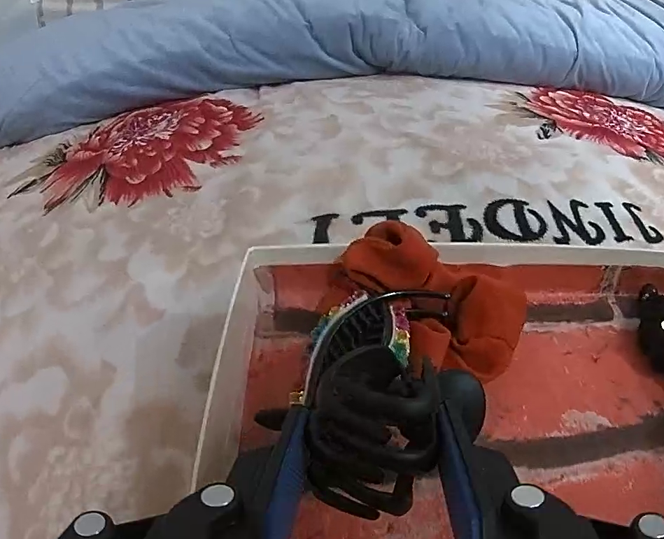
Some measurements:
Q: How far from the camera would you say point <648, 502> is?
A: 12.7 centimeters
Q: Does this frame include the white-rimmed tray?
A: yes
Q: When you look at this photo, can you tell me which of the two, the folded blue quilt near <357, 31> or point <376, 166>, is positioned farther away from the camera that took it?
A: the folded blue quilt near <357, 31>
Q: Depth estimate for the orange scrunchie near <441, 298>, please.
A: 17.9 centimeters
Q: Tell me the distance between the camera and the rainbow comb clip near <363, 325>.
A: 16.1 centimeters
